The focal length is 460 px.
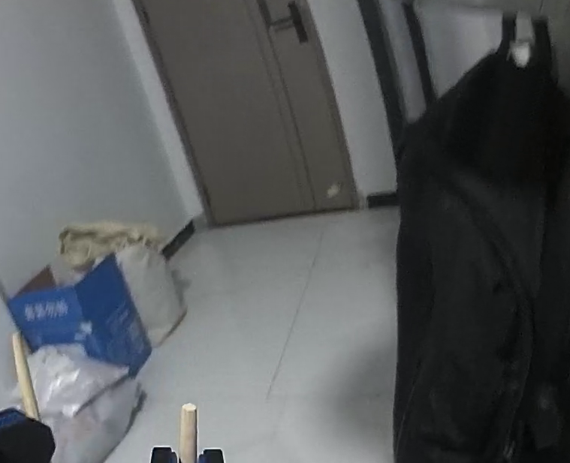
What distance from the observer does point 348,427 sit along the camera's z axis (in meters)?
0.996

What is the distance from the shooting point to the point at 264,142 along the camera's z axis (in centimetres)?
236.7

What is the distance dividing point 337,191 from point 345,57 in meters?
0.690

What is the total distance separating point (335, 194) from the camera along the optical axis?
2390mm

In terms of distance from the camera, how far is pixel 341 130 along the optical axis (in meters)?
2.261

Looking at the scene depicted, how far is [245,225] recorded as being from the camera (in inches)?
99.10

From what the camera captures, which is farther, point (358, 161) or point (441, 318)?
point (358, 161)

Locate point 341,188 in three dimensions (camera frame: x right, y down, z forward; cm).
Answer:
(29.1, -22.4, 237.0)

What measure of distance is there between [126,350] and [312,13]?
1.732 m

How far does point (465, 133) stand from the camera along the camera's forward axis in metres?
0.277

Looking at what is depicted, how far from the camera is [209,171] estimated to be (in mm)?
2482

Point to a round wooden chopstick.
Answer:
(189,433)

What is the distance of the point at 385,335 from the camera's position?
132.3 cm

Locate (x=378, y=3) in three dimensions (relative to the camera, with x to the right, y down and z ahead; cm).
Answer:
(16.7, -37.8, 68.5)

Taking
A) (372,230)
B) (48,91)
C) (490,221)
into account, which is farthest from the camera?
(372,230)

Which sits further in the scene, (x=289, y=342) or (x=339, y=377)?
(x=289, y=342)

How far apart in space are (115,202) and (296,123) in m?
0.970

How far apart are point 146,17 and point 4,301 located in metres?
1.699
